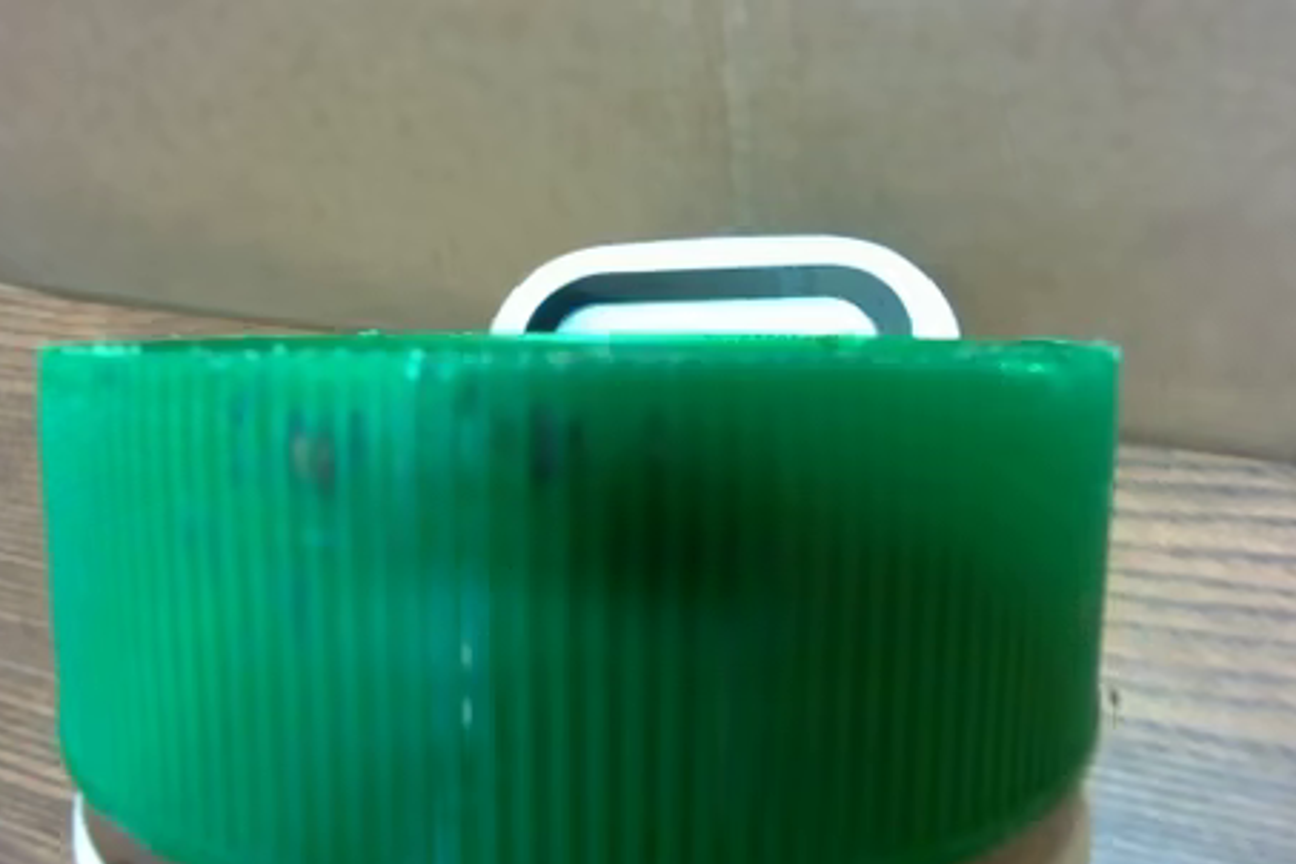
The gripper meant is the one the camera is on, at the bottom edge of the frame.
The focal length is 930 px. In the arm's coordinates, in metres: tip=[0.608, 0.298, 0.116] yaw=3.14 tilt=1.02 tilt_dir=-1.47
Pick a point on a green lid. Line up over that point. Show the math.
Green lid: pixel (582, 630)
Going straight down, the gripper lands at: (598, 849)
Offset right in the picture ≈ 0.007 m
Offset up in the picture ≈ -0.001 m
Picture right, in the arm's axes = (cos(yaw), sin(yaw)) = (cos(3.14), sin(3.14)) = (-1.000, 0.002)
Picture up, in the arm's axes = (-sin(yaw), cos(yaw)) = (-0.002, -1.000)
Move = offset right * picture right + offset up * picture up = 0.007 * (-1.000, 0.002) + (-0.001) * (-0.002, -1.000) = (-0.007, 0.001) m
New position = tip + move = (0.608, 0.298) + (-0.007, 0.001) = (0.601, 0.299) m
Distance to move = sqrt((-0.007)^2 + 0.001^2) = 0.007 m
Already lined up (within 0.02 m)? 0.007 < 0.02, so yes
